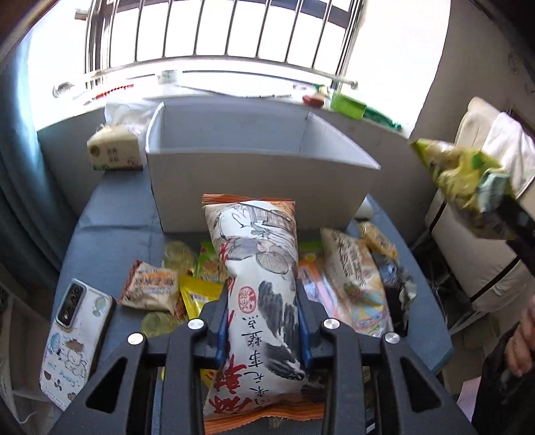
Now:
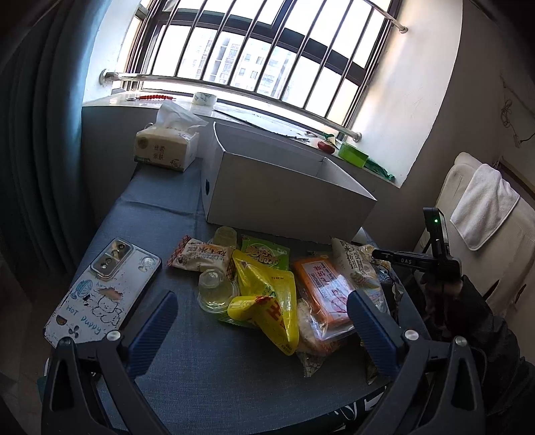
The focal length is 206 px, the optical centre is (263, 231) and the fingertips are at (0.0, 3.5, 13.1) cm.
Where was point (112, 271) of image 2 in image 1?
[71, 320]
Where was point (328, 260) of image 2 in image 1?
[315, 263]
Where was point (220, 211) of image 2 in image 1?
[172, 219]
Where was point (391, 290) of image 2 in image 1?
[397, 299]
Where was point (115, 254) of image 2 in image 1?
[73, 300]
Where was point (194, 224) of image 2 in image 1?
[149, 240]
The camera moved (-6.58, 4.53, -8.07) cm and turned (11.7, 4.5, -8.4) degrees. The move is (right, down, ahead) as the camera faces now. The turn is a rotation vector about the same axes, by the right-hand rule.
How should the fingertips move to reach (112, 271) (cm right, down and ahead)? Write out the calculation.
Match in image 1: (71, 320)
Lens distortion: too large to triangulate
Depth ≈ 17.7 cm
Right of the camera ≈ -16.5 cm
Down from the camera ≈ 4.3 cm
Offset = (right, down, depth) - fingertips = (-16.5, 4.3, 17.7) - (0.0, 3.5, 13.1) = (-16.5, 0.8, 4.6) cm
Would the fingertips close on that exact spot? no
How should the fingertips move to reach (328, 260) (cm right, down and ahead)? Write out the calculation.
Match in image 1: (315, 263)
Lens distortion: small
Without the rotation = (315, 263) rotated by (-11.7, -4.5, 8.4) degrees = (292, 314)
Disparity in y = 314 - 260 = 54 px
Pixels from centre = 314 - 231 = 83 px
Depth = (focal length · move down - pixels from centre · move ahead) / disparity = (206 · 4.53 - 83 · (-8.07)) / 54 = (933.18 - (-669.81)) / 54 = 1602.99 / 54 = 29.7 cm
Right of the camera ≈ 9.8 cm
Down from the camera ≈ 4.2 cm
Offset = (right, down, depth) - fingertips = (9.8, 4.2, 29.7) - (0.0, 3.5, 13.1) = (9.8, 0.7, 16.6) cm
Would the fingertips close on that exact spot? no
